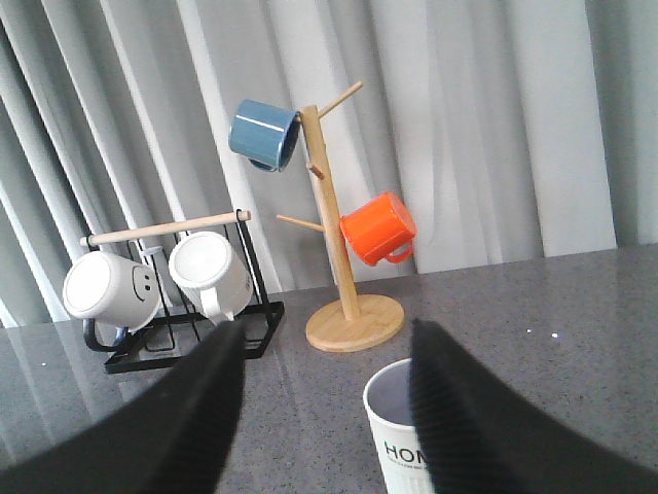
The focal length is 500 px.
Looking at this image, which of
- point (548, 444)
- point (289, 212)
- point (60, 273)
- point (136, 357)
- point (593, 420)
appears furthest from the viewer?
point (60, 273)

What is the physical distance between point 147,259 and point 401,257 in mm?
359

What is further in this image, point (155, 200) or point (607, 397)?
point (155, 200)

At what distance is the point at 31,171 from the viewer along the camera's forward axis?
33.81 inches

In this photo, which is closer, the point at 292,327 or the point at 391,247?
the point at 391,247

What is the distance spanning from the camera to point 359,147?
731mm

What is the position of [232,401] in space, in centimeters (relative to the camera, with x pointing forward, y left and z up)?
(7.9, 1.4, -2.6)

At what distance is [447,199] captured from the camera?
734 millimetres

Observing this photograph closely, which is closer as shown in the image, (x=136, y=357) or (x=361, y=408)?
(x=361, y=408)

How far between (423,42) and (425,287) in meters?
0.34

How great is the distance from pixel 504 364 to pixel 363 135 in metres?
0.37

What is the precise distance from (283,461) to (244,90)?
19.54 inches

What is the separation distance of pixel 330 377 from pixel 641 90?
1.737 ft

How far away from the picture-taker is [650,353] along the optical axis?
1.636ft

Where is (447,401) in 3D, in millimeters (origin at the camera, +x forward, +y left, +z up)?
(83, -20, -27)

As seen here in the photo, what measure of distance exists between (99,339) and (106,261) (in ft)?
0.51

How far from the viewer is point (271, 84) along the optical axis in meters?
0.72

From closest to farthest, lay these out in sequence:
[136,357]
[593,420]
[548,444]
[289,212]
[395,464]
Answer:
1. [548,444]
2. [395,464]
3. [593,420]
4. [136,357]
5. [289,212]

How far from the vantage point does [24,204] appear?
2.802 feet

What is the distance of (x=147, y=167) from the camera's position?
0.82 m

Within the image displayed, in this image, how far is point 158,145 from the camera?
767 millimetres

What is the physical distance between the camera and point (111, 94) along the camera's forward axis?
78.6 cm

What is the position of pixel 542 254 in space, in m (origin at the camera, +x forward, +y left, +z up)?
(0.767, -0.326, -0.029)
